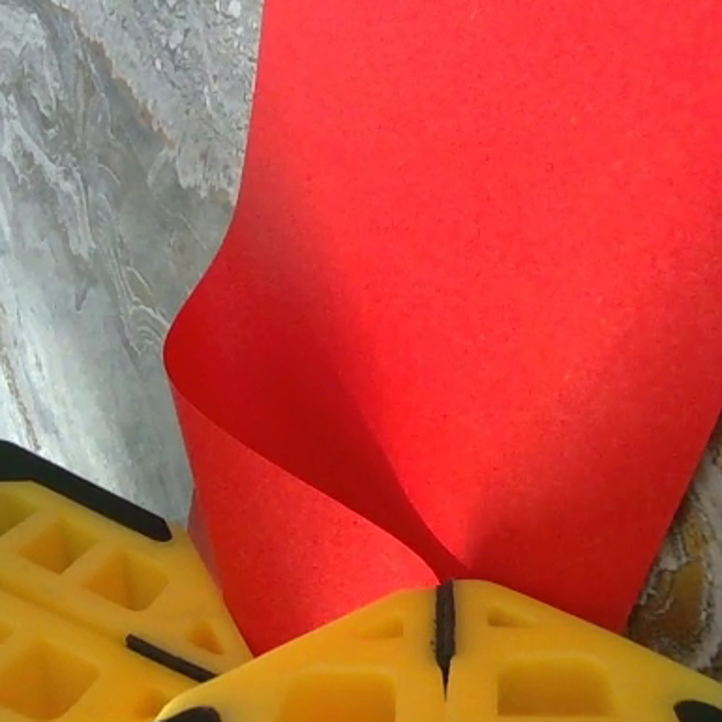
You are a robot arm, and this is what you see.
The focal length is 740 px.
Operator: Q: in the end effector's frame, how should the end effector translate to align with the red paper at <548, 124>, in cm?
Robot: right: 1.2 centimeters, up: 5.9 centimeters
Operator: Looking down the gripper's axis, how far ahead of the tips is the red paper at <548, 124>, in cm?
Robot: 1.5 centimeters
